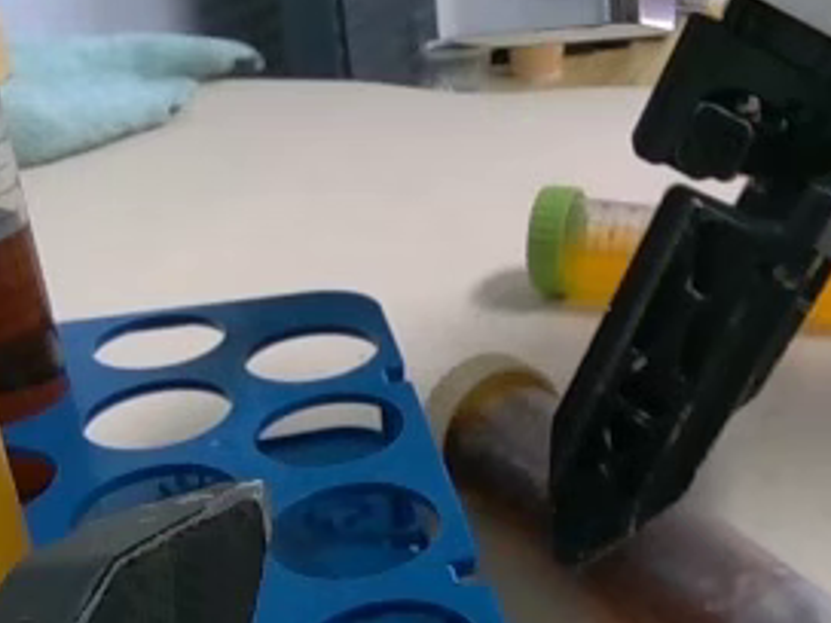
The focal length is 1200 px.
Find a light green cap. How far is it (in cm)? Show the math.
Position in the image: (560, 203)
Edges: (539, 292), (565, 188)
Apparent size = √((565 - 539)² + (292 - 188)²) = 107 px
Real size ≈ 3.5 cm
Distance = focal length × real size / apparent size = 1200 × 3.5 / 107 = 39.3 cm
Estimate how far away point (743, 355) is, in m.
0.21
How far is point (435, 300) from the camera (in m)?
0.39
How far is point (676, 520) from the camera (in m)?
0.24
